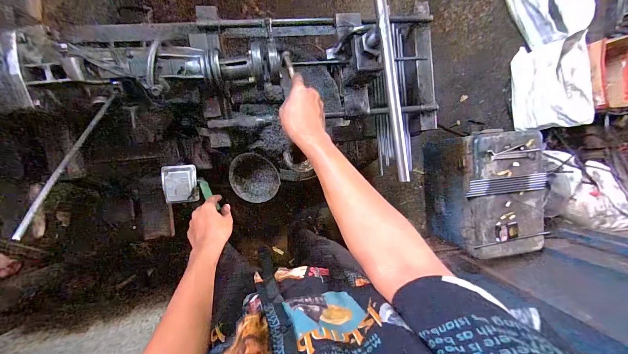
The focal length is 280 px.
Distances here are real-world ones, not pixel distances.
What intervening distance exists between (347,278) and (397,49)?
1.840 feet

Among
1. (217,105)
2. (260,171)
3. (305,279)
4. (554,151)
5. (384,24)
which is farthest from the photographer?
(554,151)

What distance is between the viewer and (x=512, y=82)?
1490 mm

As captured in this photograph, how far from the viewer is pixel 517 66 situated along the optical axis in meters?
1.456

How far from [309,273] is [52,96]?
0.545 m

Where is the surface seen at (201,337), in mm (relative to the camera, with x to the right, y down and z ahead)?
(-154, 221, 385)

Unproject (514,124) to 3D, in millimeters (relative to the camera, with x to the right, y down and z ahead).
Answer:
(1087, -283, 1522)

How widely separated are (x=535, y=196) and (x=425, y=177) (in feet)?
1.459

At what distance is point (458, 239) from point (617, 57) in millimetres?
1379

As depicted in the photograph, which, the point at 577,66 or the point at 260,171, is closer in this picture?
the point at 260,171

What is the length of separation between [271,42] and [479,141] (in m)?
0.901

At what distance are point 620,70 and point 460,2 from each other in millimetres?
970

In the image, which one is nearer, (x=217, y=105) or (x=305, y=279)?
(x=305, y=279)

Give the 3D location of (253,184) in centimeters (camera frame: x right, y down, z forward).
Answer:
(-15.4, 1.8, 70.6)

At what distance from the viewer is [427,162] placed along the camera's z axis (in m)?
1.408

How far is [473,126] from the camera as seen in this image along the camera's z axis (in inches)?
57.58

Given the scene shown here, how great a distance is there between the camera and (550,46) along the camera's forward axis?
1278 mm

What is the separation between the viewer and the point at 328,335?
0.995 feet

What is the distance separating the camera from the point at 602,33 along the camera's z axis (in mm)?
1629

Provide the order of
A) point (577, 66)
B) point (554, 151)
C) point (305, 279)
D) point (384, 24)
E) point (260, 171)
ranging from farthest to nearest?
point (554, 151)
point (577, 66)
point (260, 171)
point (305, 279)
point (384, 24)

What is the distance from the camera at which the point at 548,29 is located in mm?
1344

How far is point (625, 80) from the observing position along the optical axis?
1526 mm

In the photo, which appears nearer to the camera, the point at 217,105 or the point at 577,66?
the point at 217,105
